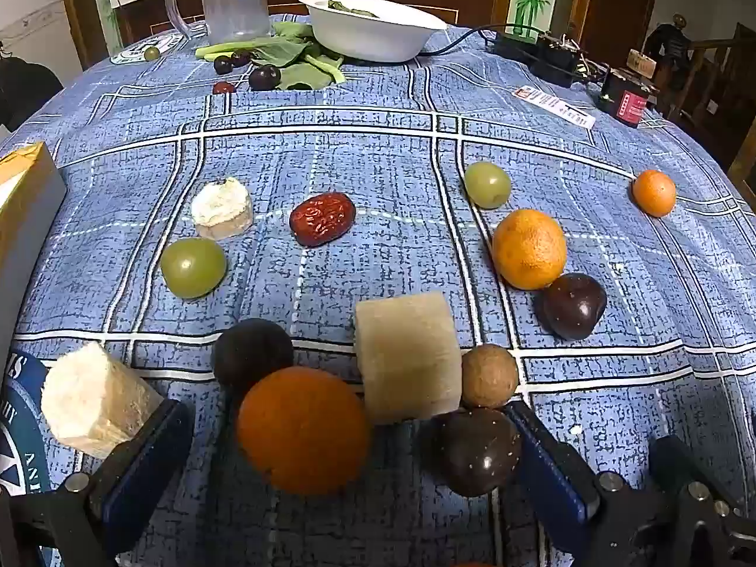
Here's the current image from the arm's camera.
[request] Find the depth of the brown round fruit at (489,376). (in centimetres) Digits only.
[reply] 9.9
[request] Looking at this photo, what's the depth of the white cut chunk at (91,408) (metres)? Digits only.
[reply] 0.078
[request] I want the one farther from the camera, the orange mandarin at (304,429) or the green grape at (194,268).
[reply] green grape
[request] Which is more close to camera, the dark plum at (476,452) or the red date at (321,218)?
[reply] dark plum
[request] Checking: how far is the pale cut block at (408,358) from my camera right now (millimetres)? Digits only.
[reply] 90
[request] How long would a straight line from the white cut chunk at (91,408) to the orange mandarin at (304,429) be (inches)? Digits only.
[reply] 2.4
